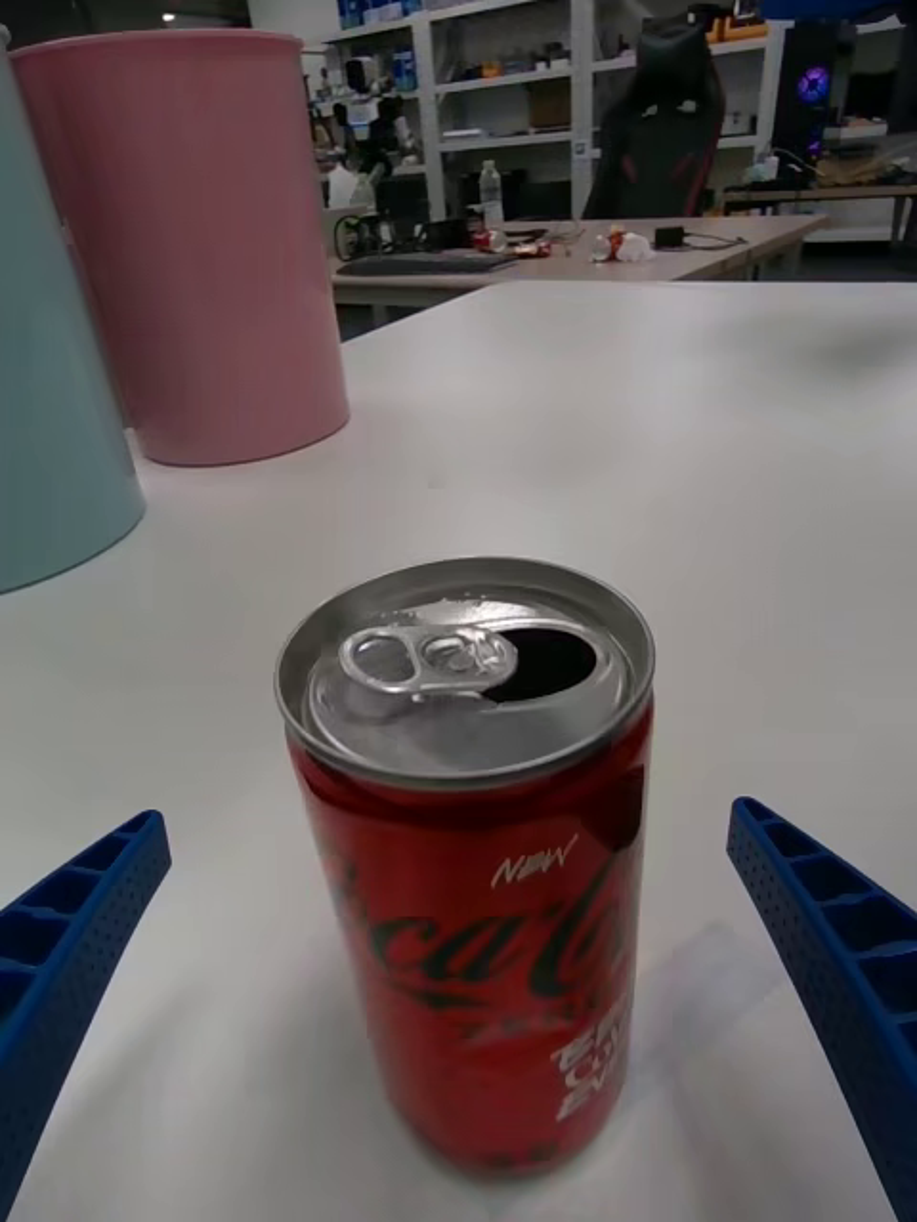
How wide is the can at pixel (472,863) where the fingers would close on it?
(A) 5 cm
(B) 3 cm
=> (A)
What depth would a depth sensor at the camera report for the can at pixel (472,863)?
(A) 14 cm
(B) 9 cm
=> (B)
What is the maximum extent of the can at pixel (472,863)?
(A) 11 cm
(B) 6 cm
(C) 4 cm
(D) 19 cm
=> (A)
